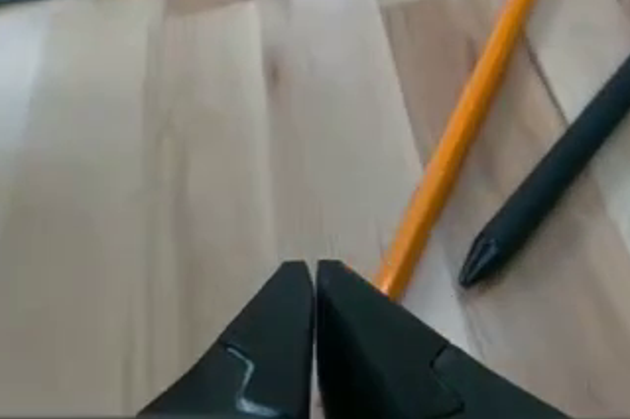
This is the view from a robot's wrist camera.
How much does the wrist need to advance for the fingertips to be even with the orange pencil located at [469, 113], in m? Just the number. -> 0.087
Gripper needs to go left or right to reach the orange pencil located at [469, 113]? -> right
